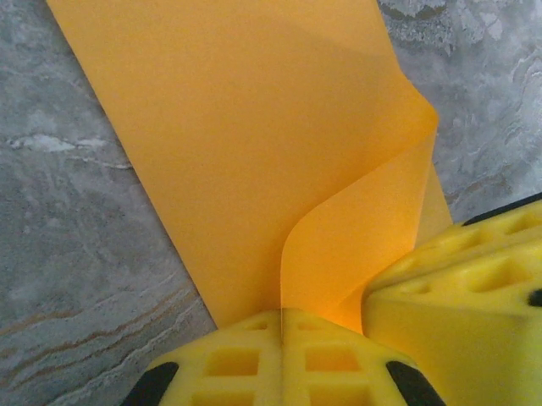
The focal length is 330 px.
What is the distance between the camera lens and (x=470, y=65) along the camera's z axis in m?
0.141

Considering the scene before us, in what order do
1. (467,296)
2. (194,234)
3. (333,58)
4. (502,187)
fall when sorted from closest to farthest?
(467,296) < (194,234) < (333,58) < (502,187)

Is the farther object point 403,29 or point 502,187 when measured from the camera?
point 502,187

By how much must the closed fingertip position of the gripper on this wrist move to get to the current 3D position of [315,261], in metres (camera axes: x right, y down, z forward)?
(0.011, -0.017, 0.007)

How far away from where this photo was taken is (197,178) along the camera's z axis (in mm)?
85

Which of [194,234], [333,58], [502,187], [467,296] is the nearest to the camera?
[467,296]

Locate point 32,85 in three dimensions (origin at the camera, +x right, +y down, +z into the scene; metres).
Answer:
(-0.051, -0.025, 0.070)

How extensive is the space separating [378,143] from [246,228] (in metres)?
0.056

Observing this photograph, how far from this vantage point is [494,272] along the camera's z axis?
67mm

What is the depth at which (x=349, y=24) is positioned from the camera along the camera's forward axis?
0.108m

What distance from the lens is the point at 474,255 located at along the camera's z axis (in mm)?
74

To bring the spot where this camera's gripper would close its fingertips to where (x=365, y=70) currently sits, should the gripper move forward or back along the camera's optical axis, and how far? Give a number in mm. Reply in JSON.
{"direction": "forward", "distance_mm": 18}

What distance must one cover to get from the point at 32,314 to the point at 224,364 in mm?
42

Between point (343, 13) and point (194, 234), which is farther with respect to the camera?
point (343, 13)

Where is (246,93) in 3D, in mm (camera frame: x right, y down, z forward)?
(-8, -30, 92)

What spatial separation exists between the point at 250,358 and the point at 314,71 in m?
0.082

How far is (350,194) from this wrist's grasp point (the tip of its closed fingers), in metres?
0.046

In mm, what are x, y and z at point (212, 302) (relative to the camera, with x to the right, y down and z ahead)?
(-16, 26, 87)

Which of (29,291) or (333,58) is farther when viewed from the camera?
(333,58)

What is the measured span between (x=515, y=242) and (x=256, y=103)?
0.071 m

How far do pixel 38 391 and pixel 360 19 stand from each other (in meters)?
0.135

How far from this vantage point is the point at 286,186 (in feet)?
0.318

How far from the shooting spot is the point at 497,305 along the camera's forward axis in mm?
54

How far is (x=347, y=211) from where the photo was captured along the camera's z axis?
0.106 meters

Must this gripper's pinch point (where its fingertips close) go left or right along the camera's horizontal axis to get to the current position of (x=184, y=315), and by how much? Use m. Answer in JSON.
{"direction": "left", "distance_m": 0.024}

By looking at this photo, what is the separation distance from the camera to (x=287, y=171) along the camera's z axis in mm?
97
